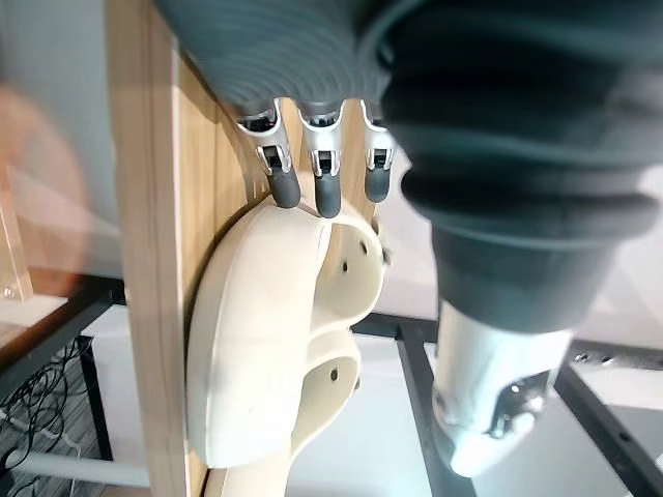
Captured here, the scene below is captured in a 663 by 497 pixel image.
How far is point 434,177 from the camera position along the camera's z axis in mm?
49

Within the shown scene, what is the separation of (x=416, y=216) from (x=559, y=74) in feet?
1.11

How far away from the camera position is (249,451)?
0.09 m

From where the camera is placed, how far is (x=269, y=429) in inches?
3.37

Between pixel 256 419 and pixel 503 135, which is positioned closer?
pixel 503 135

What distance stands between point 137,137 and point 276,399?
6.8 centimetres

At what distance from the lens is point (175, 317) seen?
7.3cm

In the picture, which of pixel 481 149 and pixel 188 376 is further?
pixel 188 376

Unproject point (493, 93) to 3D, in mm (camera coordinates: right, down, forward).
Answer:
(18, -19, 38)

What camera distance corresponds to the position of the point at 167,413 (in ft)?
0.27

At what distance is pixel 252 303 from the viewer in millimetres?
72

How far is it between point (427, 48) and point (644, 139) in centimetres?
2.9

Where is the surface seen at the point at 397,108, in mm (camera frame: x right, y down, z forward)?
(8, -22, 46)

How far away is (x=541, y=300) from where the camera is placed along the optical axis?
5.2cm

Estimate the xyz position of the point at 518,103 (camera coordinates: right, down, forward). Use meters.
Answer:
(0.021, -0.018, 0.037)

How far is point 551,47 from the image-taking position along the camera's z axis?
33mm

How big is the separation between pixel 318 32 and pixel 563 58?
0.099 feet

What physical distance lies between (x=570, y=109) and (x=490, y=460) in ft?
0.28

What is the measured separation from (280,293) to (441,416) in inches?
2.09

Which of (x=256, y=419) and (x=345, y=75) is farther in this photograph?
(x=256, y=419)

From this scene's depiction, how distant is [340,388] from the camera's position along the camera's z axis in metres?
0.23
